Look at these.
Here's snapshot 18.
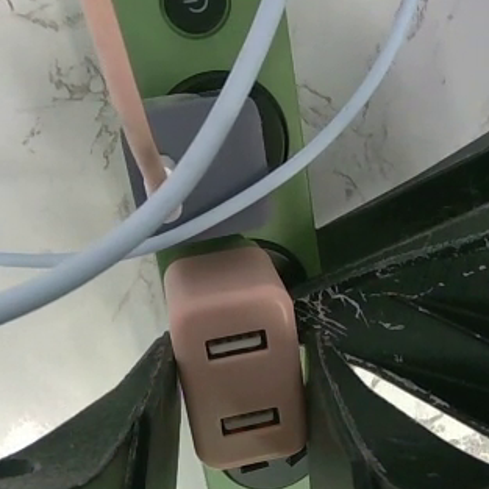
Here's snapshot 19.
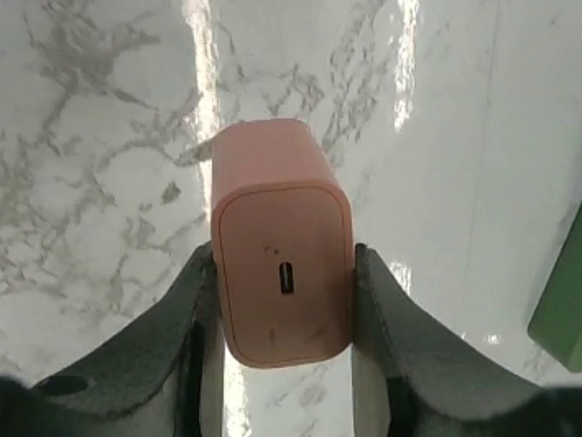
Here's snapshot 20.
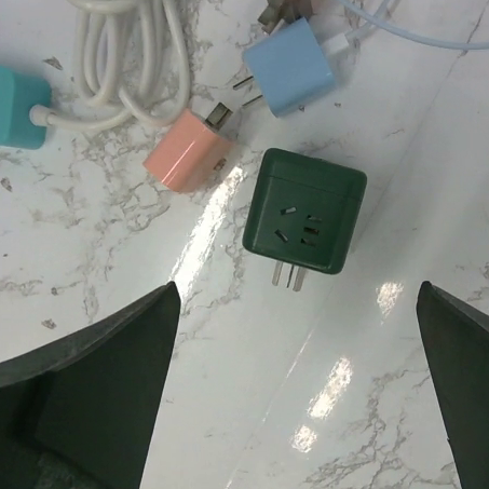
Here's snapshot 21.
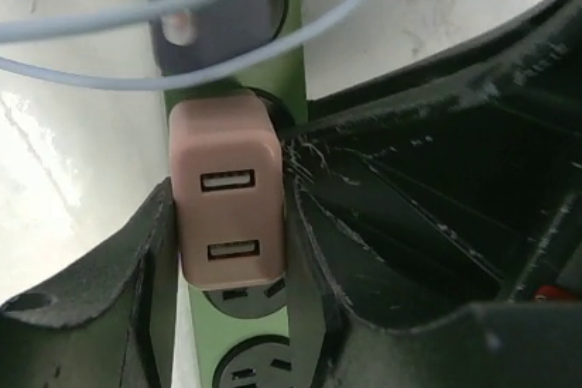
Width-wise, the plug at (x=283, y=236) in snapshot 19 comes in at 1.1 inches.
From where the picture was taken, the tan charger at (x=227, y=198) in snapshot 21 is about 5.1 inches away.
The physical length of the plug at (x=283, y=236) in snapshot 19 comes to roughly 2.2 inches.
